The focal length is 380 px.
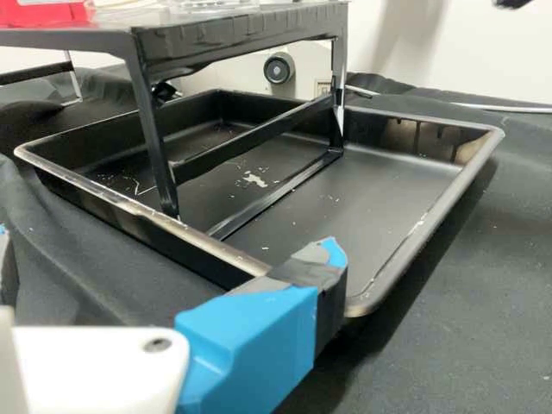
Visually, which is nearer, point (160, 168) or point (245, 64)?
point (160, 168)

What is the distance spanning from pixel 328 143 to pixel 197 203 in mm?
177

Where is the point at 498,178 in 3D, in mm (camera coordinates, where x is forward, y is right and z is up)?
(346, 199, 26)

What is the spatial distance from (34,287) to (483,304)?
0.273 meters

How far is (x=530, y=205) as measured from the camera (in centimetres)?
30.7

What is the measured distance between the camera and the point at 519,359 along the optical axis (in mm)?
192

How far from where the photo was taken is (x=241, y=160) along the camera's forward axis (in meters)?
0.418

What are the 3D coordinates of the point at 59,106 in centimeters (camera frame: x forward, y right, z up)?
(63.8, -35.0, 16.6)

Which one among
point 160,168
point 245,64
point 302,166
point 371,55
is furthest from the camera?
point 371,55

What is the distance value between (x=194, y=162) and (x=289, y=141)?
224mm

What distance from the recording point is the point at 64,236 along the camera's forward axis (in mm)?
293

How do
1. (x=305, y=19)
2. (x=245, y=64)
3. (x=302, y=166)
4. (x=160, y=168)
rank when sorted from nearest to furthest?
(x=160, y=168), (x=305, y=19), (x=302, y=166), (x=245, y=64)

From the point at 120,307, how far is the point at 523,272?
24.6 cm

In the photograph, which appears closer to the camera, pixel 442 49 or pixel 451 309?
pixel 451 309

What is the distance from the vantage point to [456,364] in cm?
19.2

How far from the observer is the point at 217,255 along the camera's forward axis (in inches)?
8.09

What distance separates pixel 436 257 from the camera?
0.261 meters

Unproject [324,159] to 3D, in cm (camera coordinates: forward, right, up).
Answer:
(39.8, 5.2, 5.1)

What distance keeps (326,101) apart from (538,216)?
201mm

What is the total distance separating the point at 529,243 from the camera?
0.880ft

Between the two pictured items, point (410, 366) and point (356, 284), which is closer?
point (410, 366)

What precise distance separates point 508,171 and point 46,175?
41.3 centimetres

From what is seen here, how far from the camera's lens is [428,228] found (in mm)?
212
